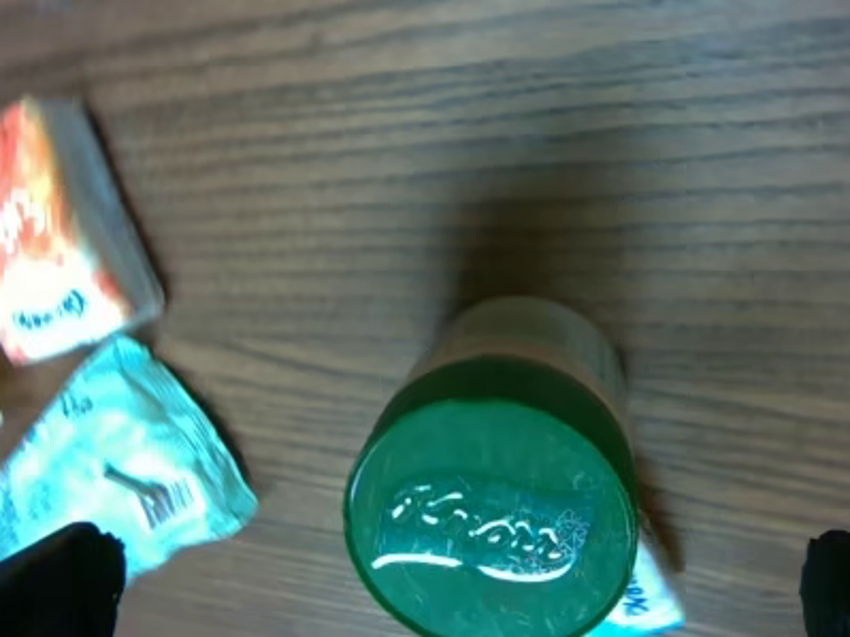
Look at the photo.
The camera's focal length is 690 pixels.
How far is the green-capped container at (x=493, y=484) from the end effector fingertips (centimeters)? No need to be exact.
Approximately 4 cm
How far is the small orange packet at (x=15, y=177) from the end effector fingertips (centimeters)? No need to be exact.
Approximately 19 cm
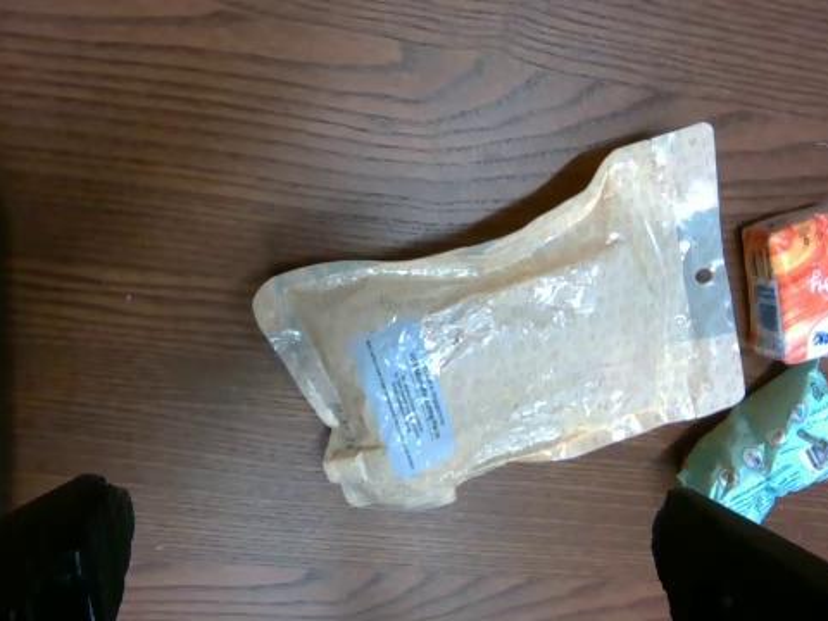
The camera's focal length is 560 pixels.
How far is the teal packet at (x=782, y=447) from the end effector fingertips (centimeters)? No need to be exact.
Approximately 30 cm
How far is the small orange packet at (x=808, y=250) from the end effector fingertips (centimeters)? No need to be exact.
Approximately 29 cm
